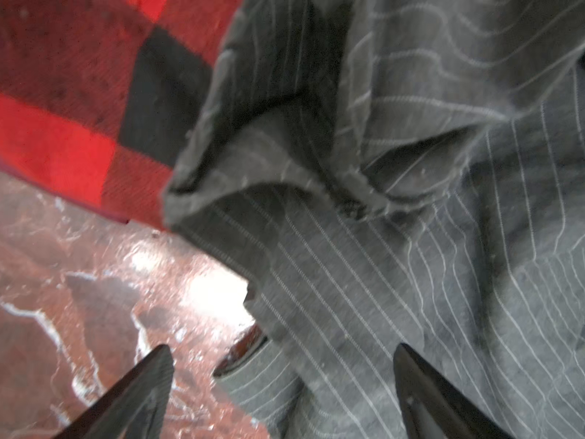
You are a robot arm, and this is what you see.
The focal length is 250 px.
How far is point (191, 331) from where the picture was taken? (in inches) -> 5.8 in
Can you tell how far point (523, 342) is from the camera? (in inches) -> 6.3 in
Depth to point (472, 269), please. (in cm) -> 15.6 cm
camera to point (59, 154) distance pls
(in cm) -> 7.2 cm
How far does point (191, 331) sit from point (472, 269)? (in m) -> 0.176 m
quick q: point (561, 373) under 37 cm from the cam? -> yep
